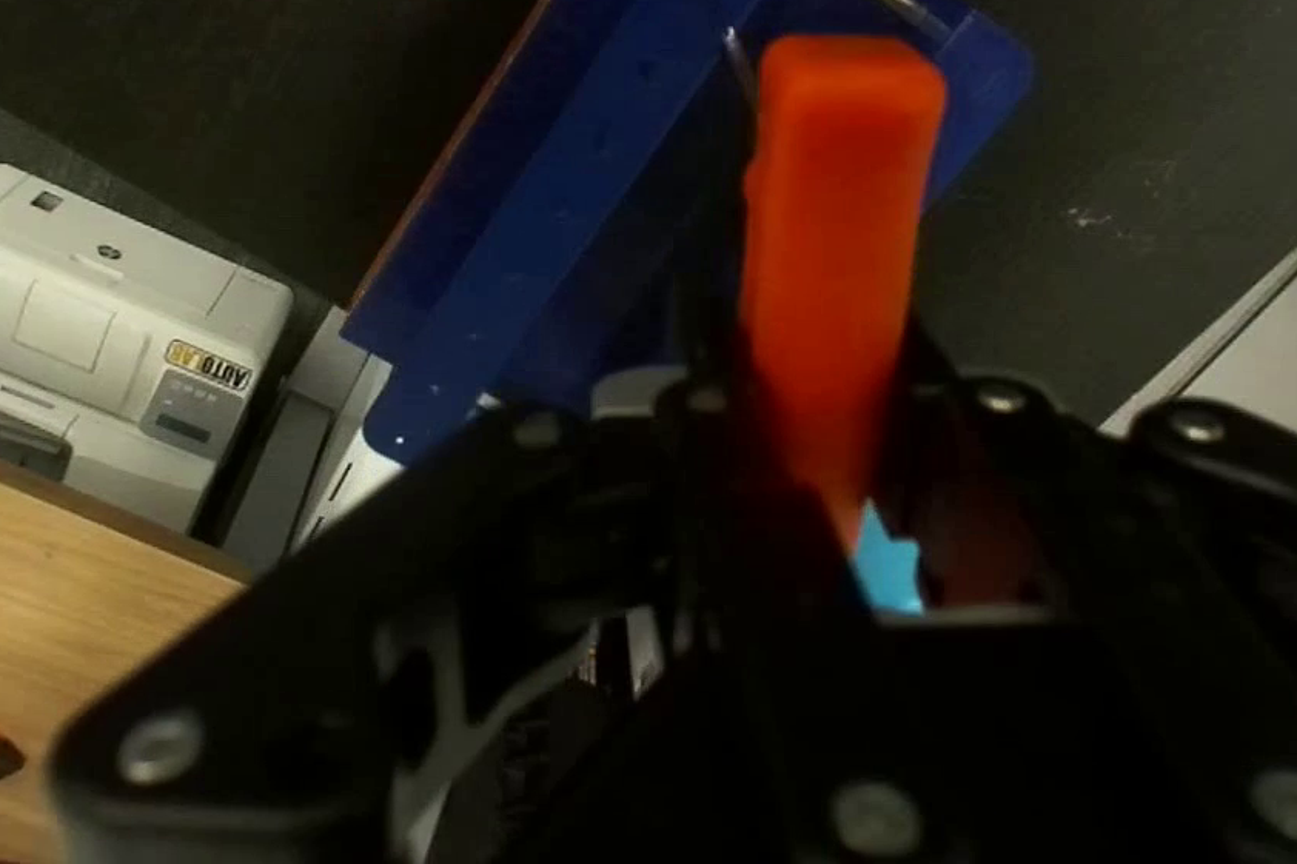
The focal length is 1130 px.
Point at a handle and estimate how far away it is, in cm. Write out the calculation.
Pixel: (838, 219)
Opposite edges: (743, 275), (911, 299)
Size in the image = √((911 − 743)² + (299 − 275)²) = 170 px
Physical size ≈ 2.1 cm
Distance from the camera = focal length × physical size / size in the image = 1130 × 2.1 / 170 = 14.0 cm
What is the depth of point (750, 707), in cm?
7.3
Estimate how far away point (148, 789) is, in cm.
7.4
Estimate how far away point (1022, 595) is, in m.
0.104
